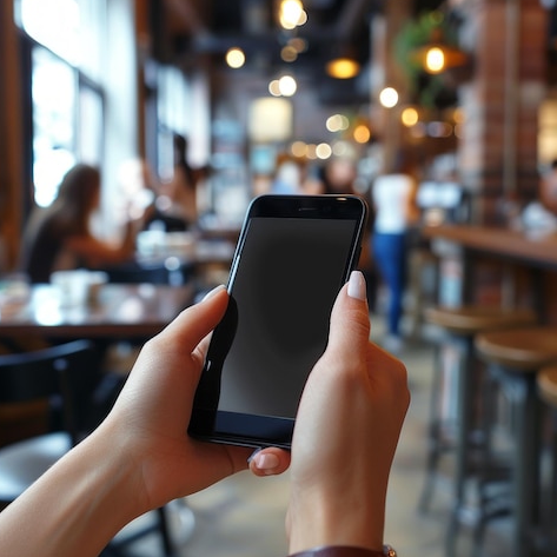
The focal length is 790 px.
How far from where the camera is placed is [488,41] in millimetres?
4005

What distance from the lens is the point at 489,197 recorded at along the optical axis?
4066 mm

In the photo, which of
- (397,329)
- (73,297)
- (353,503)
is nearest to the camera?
(353,503)

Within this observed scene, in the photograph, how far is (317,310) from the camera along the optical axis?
0.75m

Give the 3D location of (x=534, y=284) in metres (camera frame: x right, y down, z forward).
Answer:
(1.16, 0.03, 3.54)

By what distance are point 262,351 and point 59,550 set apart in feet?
0.82

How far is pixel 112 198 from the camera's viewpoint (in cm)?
737

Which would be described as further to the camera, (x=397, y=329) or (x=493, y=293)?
(x=397, y=329)

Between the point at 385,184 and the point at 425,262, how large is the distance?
1025 millimetres

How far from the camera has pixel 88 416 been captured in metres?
2.71

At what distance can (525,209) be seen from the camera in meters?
3.86

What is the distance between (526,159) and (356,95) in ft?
37.2

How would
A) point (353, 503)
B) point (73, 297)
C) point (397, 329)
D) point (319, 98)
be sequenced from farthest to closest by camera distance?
point (319, 98)
point (397, 329)
point (73, 297)
point (353, 503)

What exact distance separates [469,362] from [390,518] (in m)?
0.72

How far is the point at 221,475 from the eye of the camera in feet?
2.61

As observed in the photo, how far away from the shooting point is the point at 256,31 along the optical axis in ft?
46.7

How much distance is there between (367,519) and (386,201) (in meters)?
5.62

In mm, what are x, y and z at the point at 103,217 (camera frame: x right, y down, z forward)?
(-1603, -559, 7228)

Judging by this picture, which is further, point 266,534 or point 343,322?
point 266,534

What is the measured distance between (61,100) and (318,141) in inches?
445

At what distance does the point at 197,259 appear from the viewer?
4.54m

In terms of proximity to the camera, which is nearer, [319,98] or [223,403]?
[223,403]

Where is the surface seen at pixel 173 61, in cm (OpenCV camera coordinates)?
(-150, -310, 1133)
